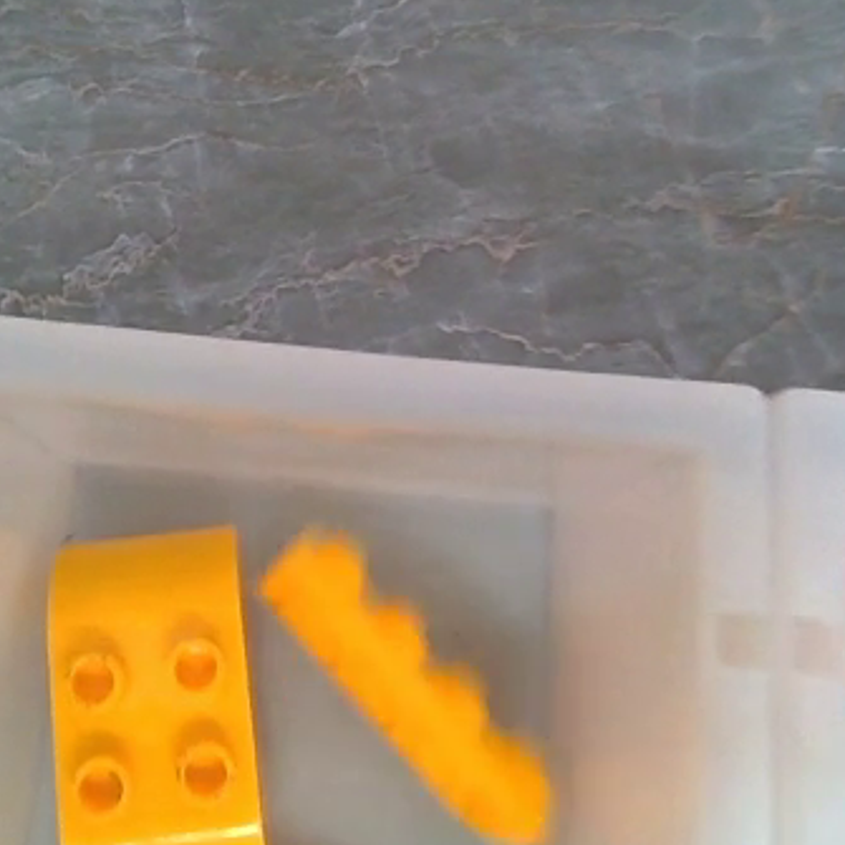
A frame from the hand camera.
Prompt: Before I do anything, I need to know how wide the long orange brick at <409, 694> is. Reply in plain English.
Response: To fit around the long orange brick at <409, 694>, the fingers should spread 1.8 cm.

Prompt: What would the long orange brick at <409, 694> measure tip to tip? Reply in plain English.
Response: The maximum extent of the long orange brick at <409, 694> is roughly 7.1 cm.

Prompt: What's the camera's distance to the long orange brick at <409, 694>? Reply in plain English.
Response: Looking through the camera, the long orange brick at <409, 694> is about 18.0 cm away.

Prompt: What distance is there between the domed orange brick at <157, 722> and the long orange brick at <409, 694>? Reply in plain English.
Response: The Euclidean distance from the domed orange brick at <157, 722> to the long orange brick at <409, 694> measures 4.7 cm.

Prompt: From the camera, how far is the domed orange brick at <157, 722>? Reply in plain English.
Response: Relative to the camera, the domed orange brick at <157, 722> sits at a depth of 15.6 cm.

